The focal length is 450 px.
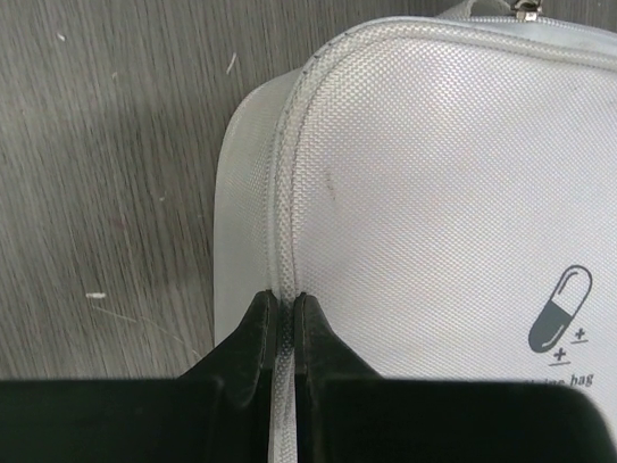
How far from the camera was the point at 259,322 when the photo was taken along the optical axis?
0.356ft

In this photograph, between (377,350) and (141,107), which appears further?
(141,107)

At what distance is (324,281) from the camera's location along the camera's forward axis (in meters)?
0.149

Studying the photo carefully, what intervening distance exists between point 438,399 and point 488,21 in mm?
146

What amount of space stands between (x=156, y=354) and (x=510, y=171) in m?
0.181

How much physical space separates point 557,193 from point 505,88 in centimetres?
5.0

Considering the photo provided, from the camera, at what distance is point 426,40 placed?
137 mm

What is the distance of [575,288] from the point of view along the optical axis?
0.622 feet

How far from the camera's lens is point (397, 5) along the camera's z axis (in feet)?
0.757

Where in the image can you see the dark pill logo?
[557,307]

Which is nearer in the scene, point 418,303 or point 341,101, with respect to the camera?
point 341,101

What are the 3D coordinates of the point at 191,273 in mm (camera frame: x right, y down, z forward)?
(-58, 21, 219)

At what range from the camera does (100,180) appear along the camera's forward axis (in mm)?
194

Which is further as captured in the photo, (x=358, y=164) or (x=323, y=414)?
(x=358, y=164)

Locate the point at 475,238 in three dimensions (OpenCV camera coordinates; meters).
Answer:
(0.062, 0.003, 0.167)

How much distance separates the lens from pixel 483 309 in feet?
0.579

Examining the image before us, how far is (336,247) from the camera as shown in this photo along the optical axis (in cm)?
14.7

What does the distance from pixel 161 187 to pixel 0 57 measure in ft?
0.260
